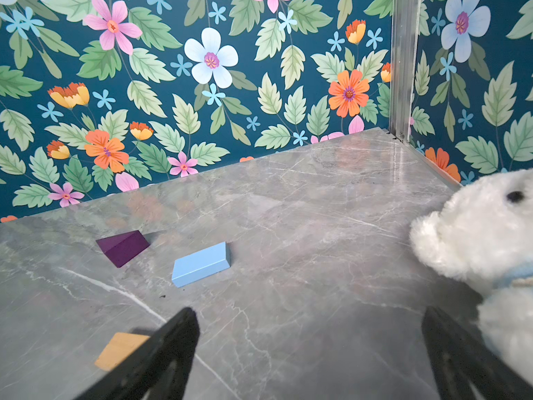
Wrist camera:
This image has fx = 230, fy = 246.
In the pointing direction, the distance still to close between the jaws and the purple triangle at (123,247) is 0.18 metres.
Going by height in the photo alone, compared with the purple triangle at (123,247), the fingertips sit lower.
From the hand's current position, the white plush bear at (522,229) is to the right.
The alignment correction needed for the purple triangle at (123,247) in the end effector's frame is 0.23 metres to the left and 0.11 metres down.
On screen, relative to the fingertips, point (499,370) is lower.
